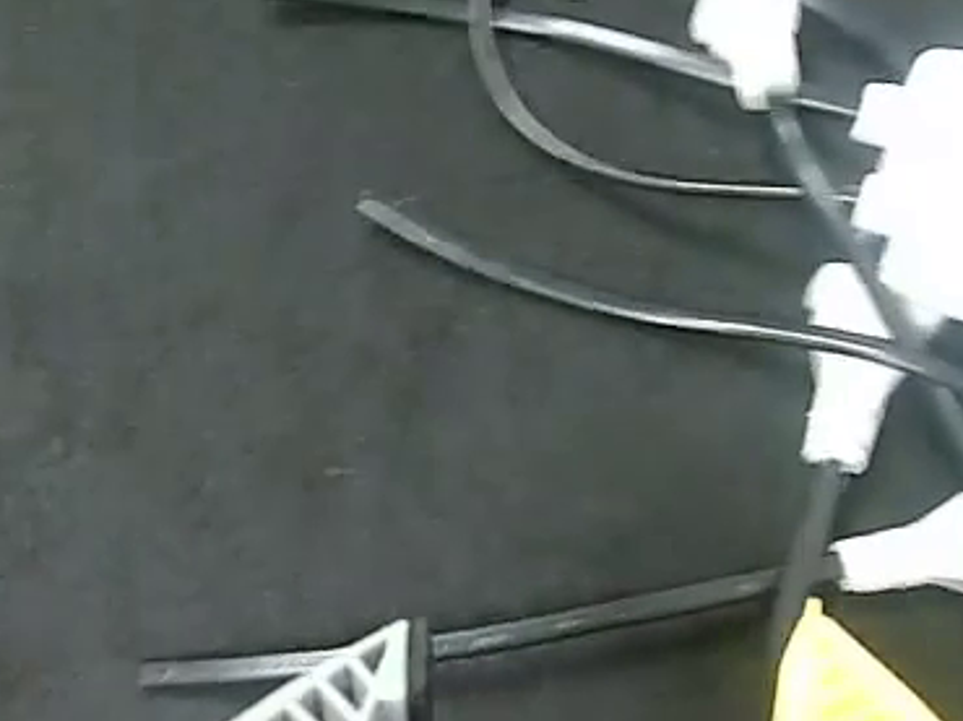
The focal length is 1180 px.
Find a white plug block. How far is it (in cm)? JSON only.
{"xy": [745, 16], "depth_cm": 23.5}
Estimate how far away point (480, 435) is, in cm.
22.8
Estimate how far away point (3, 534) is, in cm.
22.2
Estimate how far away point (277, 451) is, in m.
0.227
